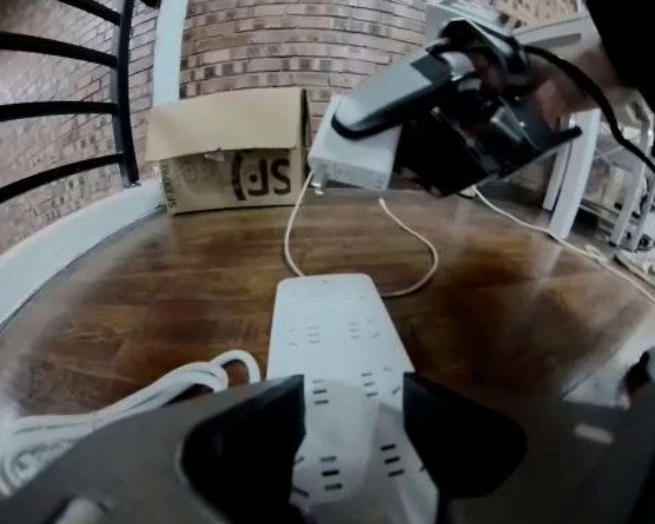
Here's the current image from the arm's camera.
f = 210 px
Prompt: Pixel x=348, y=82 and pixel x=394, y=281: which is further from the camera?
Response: Pixel x=348, y=82.

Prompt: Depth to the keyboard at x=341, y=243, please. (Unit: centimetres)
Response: Not visible.

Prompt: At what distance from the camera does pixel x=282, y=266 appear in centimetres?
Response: Around 25.1 centimetres.

